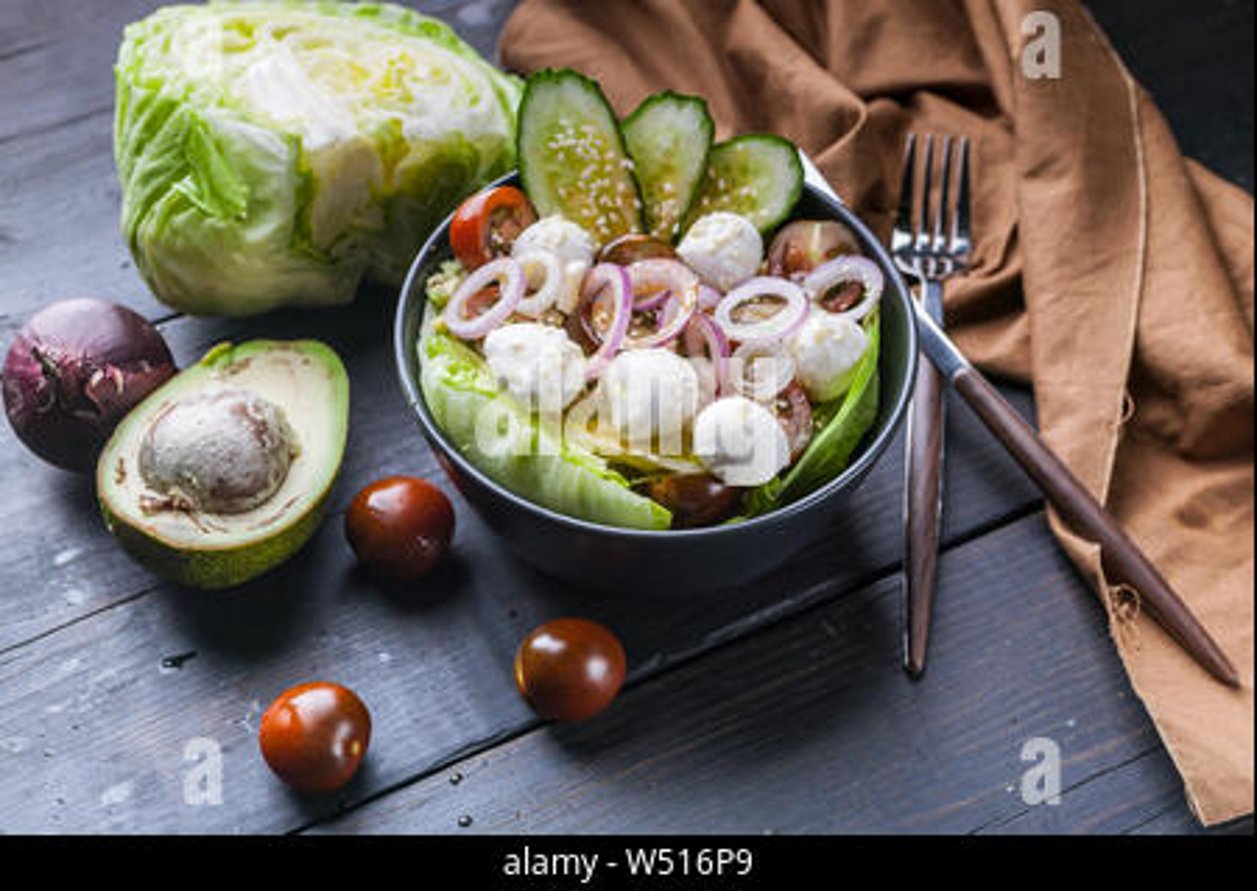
> What is the real-world size of the red onion ring near (618,319) at its longest?
36 mm
> Measure the width of the avocado half from the image.
68 mm
> Let's figure out how wide the gray ceramic bowl is.
136 mm
> How far should the jaws open to grab the cucumber slice near (576,155)?
35 mm
